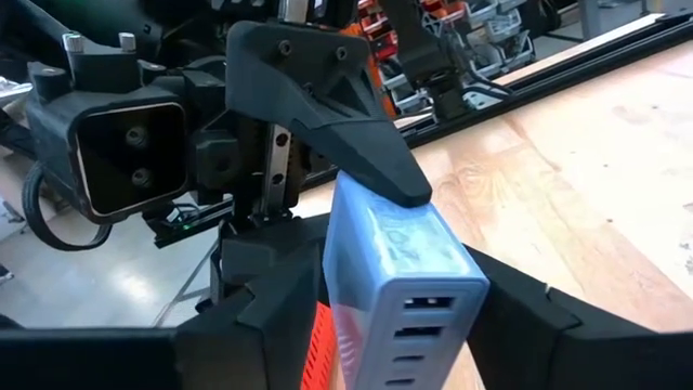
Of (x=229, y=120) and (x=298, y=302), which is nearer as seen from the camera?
(x=298, y=302)

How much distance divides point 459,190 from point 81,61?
369 mm

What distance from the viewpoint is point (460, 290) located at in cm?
7.6

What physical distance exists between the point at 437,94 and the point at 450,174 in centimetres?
16.1

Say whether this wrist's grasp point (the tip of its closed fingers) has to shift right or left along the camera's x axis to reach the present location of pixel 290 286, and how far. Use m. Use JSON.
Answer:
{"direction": "left", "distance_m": 0.023}

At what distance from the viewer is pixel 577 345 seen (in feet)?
0.17

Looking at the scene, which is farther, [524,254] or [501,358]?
[524,254]

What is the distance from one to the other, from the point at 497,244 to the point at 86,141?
0.30 meters

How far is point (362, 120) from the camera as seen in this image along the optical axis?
11.2 cm

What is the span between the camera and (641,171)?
307 millimetres

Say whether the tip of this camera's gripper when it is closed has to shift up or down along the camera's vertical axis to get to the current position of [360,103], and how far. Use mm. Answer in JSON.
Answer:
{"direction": "up", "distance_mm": 51}

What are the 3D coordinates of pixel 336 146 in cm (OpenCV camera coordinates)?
(-0.4, -1.5, 10.8)

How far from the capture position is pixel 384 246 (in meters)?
0.08

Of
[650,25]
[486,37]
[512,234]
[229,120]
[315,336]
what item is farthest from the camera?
[486,37]

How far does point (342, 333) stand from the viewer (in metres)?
0.10

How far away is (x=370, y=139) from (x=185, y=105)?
0.08 metres

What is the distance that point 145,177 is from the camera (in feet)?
0.45

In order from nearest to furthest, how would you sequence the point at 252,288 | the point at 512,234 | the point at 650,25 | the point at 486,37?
the point at 252,288
the point at 512,234
the point at 650,25
the point at 486,37

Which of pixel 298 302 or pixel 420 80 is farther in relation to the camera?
pixel 420 80

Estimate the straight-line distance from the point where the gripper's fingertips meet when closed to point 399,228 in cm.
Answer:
2.4

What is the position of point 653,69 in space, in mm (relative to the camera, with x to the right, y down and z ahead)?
(391, -163, 445)

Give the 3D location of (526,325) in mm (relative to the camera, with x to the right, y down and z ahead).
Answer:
(34, 24, 66)

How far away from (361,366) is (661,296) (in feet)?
0.75

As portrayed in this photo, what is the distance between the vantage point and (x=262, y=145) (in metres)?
0.15

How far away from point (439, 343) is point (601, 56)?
23.50 inches

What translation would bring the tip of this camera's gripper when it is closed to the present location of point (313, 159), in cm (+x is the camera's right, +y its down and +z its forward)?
(-2.7, -3.6, 6.0)

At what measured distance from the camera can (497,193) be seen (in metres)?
0.37
